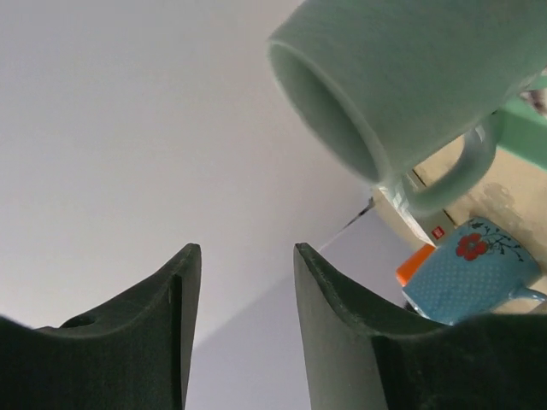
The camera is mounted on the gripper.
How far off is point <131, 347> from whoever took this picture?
About 0.058 m
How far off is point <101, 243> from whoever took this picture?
About 0.391 m
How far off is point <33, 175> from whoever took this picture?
About 0.277 m
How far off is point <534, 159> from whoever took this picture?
About 0.203 m
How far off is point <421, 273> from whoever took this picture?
About 0.378 m
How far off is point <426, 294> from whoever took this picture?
About 0.364 m
